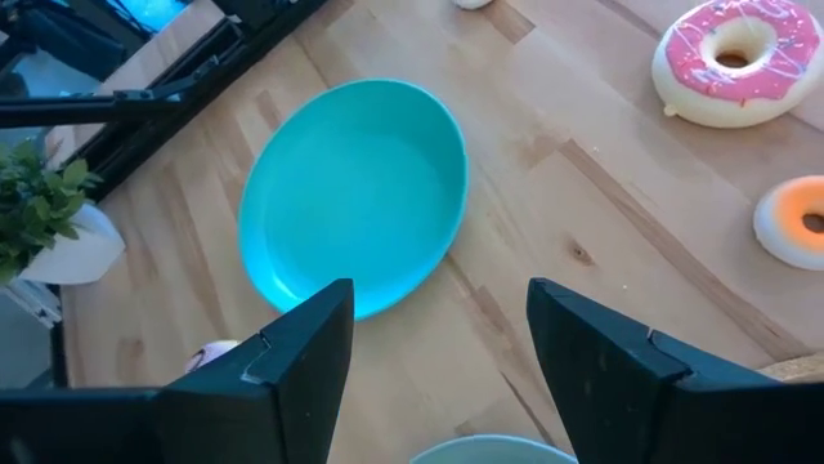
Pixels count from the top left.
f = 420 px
**Question:** If the items were numbered upward starting from the bottom of the picture, which of the pink-iced donut at (719, 92) or the tiny orange donut at (791, 204) gets the smaller number?
**Answer:** the tiny orange donut

**Question:** If the pink-iced donut at (719, 92) is the target, which direction of camera turn would correct the aim, left or right?
**Answer:** right

